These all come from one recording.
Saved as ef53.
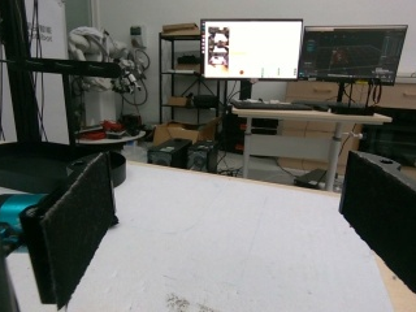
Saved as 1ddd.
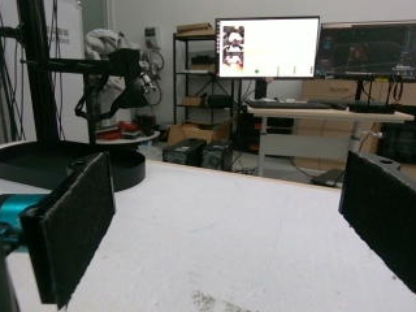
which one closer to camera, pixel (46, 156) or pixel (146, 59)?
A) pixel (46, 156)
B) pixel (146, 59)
A
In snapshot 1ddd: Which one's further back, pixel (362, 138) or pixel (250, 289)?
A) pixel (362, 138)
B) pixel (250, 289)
A
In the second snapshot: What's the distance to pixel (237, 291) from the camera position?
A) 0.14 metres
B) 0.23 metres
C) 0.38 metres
B
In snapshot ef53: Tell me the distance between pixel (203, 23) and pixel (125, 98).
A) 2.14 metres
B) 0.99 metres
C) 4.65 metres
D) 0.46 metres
A
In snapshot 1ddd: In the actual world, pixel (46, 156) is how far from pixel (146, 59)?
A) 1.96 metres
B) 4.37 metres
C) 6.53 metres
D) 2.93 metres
D
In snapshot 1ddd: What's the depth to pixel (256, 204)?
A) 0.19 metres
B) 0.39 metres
B
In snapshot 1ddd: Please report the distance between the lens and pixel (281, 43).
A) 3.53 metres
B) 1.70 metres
B
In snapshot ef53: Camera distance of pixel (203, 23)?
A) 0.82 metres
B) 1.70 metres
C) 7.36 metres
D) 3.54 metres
B
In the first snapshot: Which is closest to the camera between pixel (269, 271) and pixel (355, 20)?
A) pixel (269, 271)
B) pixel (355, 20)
A
